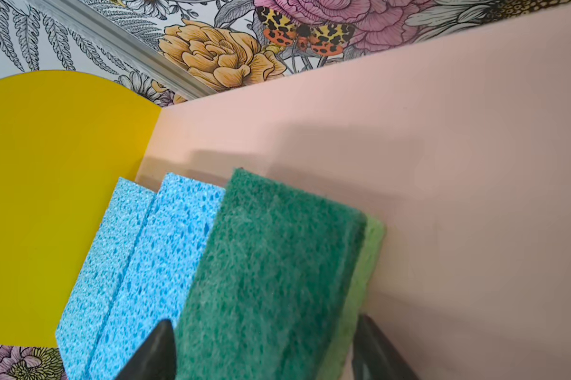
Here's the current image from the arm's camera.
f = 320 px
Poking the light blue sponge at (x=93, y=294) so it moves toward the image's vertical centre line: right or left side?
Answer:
Left
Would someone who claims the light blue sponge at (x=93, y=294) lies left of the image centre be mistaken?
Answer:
No
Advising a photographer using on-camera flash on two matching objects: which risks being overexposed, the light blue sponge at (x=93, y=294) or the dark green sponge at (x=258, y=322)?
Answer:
The dark green sponge
